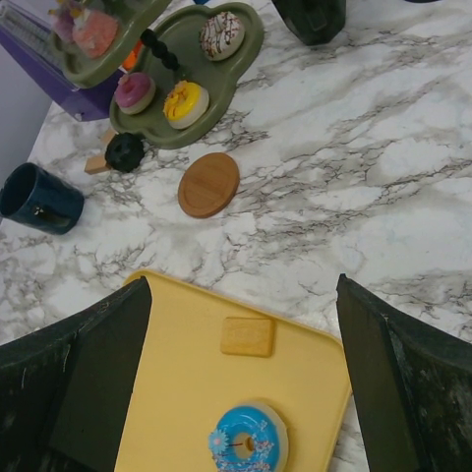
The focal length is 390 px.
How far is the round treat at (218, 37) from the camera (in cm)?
55.6
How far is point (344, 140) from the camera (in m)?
0.421
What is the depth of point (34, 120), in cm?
80.6
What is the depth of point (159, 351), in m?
0.434
